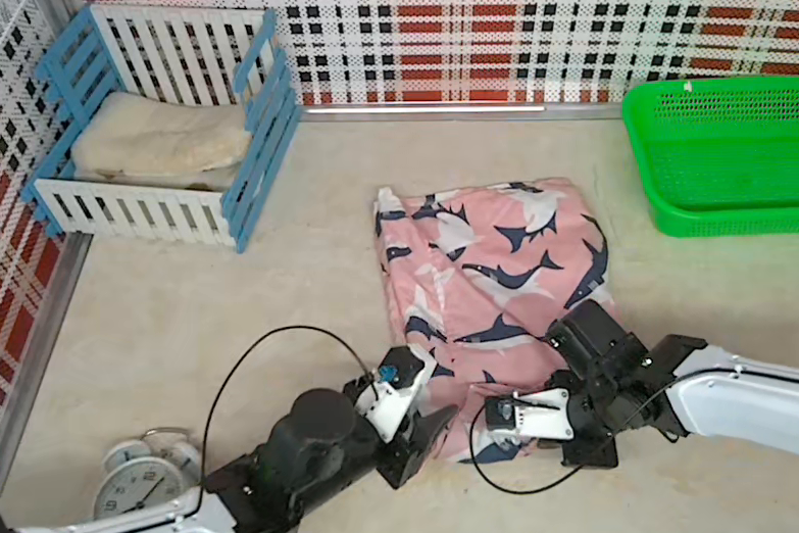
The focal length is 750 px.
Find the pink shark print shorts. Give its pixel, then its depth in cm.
(478, 280), 103.2 cm
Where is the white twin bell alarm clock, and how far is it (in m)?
(148, 472), 0.832 m
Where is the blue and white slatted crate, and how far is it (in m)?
(163, 119), 1.175 m
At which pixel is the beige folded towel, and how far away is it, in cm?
(126, 136), 114.0 cm
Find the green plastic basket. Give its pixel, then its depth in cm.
(738, 157), 118.3 cm
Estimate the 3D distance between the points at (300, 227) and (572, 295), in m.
0.404
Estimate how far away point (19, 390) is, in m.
0.980
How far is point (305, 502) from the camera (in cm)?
66.9
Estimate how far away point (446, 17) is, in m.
1.165
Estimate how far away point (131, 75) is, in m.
1.199
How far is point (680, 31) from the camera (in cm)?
118.2
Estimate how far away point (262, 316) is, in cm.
100.6
